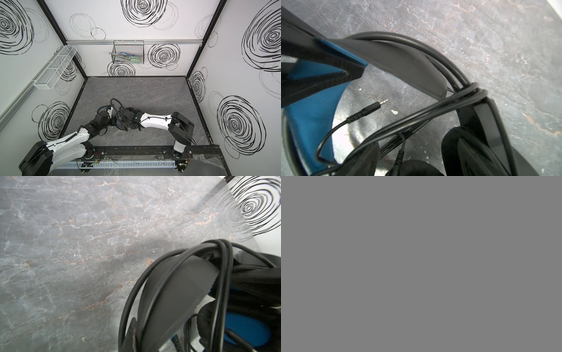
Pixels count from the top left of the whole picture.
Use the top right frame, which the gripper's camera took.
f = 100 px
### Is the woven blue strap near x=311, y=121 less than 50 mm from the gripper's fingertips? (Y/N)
N.

